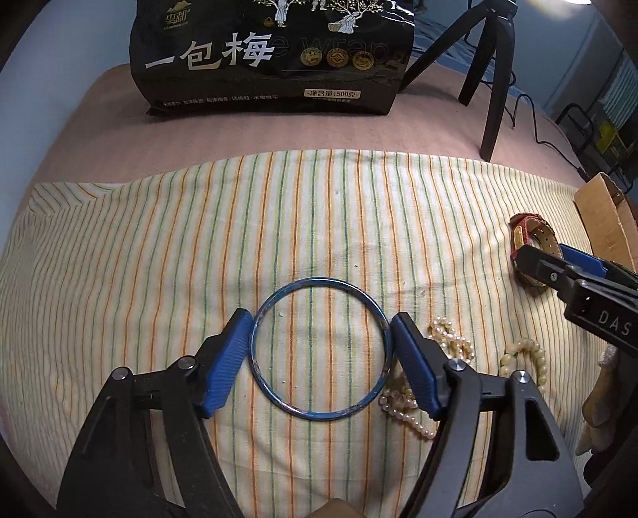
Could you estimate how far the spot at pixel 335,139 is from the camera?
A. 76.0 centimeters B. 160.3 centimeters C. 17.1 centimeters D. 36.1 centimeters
C
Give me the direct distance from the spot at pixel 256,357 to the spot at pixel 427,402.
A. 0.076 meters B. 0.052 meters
A
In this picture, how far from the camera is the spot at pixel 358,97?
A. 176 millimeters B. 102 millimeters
A
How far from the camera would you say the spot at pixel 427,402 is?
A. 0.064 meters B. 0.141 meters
A
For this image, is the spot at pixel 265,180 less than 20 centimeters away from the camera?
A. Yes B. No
A
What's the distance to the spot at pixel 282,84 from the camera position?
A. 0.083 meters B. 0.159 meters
B
